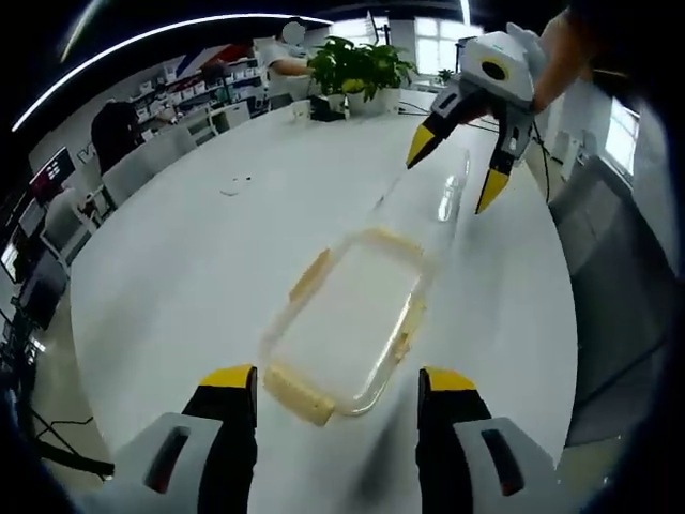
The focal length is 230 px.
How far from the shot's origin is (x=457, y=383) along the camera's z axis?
3.30 inches

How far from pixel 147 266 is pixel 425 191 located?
480mm

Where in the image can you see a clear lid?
[447, 198]

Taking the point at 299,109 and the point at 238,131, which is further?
the point at 238,131

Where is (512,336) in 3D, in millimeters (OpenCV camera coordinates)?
(171, 71, 166)

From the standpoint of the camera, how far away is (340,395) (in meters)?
0.158

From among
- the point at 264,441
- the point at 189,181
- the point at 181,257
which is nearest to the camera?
the point at 264,441

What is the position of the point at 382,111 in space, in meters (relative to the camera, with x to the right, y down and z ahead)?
(0.159, -0.552, 0.671)

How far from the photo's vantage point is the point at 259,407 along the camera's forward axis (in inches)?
6.03

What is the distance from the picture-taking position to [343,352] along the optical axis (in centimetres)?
18.2

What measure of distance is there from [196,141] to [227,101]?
1473mm

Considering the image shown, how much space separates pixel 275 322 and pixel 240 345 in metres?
0.042

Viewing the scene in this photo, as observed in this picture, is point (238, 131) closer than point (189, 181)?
No

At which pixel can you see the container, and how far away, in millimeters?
(348, 321), 201 millimeters

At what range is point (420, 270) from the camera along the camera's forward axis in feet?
0.755

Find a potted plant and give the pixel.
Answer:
(359,70)

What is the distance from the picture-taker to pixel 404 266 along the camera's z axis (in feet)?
0.771

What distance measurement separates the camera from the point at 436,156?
41.8cm

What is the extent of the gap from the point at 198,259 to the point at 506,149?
389 mm

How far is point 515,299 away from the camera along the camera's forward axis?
19.1 centimetres
